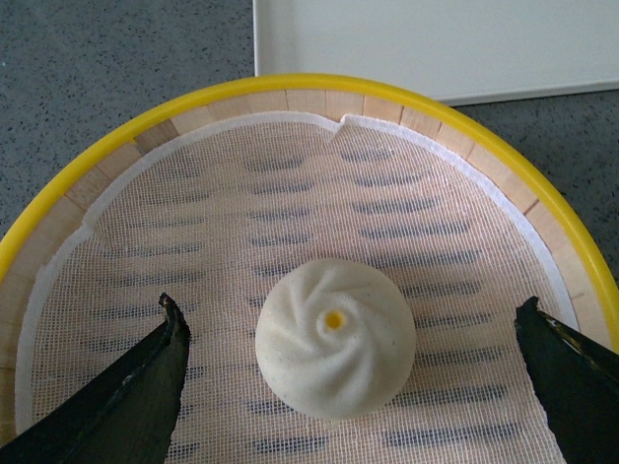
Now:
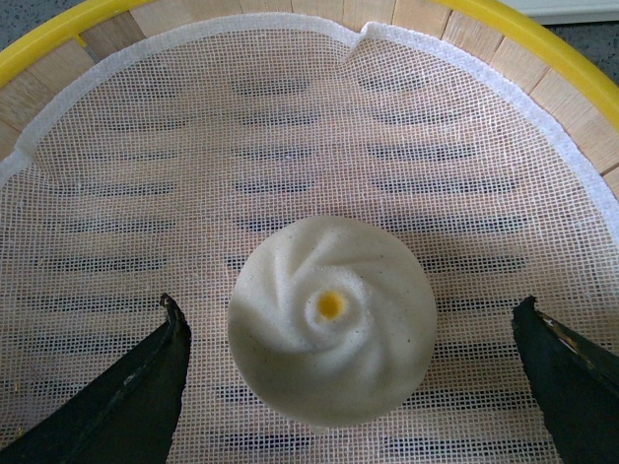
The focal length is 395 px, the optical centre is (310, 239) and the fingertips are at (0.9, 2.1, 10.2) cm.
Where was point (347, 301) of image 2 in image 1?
[346, 316]
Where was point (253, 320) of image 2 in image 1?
[278, 338]
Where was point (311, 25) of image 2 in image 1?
[303, 118]
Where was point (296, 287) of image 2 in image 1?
[308, 309]
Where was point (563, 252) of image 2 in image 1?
[507, 274]
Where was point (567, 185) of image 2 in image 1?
[503, 223]
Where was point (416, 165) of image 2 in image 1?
[391, 217]
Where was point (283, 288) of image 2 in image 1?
[299, 310]
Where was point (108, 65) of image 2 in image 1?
[151, 156]
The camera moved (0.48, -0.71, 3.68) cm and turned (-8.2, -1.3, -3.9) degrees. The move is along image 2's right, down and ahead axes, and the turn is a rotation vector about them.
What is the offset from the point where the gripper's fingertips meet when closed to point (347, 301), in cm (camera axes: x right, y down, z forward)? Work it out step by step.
Same point in image 1: (346, 316)
Lens distortion: small
With the camera's turn undone = (346, 316) rotated by (8.2, 1.3, 3.9) degrees = (351, 261)
Parallax in y = 261 − 301 = -40 px
Pixels from centre = 261 − 239 = 22 px
Depth = (focal length × move down − pixels from centre × move ahead) / parallax = (395 × (-0.71) − 22 × 3.68) / (-40) = (-280.45 − 80.96) / (-40) = -361.41 / (-40) = 9.0 cm
Right of the camera = (x − centre x) × depth / focal length = (347 − 310) × 9.0 / 395 = 0.8 cm
Down from the camera = (y − centre y) × depth / focal length = (301 − 239) × 9.0 / 395 = 1.4 cm
From the fingertips = (right, down, depth) − fingertips = (0.8, 1.4, 9.0) − (0.9, 2.1, 10.2) = (-0.1, -0.7, -1.2) cm
Would the fingertips close on that exact spot? maybe
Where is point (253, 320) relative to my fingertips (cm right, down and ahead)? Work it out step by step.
Same point in image 1: (278, 338)
Lens distortion: small
With the camera's turn undone = (278, 338) rotated by (8.2, 1.3, 3.9) degrees = (283, 278)
Parallax in y = 278 − 320 = -42 px
Pixels from centre = 278 − 239 = 39 px
Depth = (focal length × move down − pixels from centre × move ahead) / parallax = (395 × (-0.71) − 39 × 3.68) / (-42) = (-280.45 − 143.52) / (-42) = -423.97 / (-42) = 10.1 cm
Right of the camera = (x − centre x) × depth / focal length = (253 − 310) × 10.1 / 395 = -1.5 cm
Down from the camera = (y − centre y) × depth / focal length = (320 − 239) × 10.1 / 395 = 2.1 cm
From the fingertips = (right, down, depth) − fingertips = (-1.5, 2.1, 10.1) − (0.9, 2.1, 10.2) = (-2.4, 0.0, -0.1) cm
Would the fingertips close on that exact spot? maybe
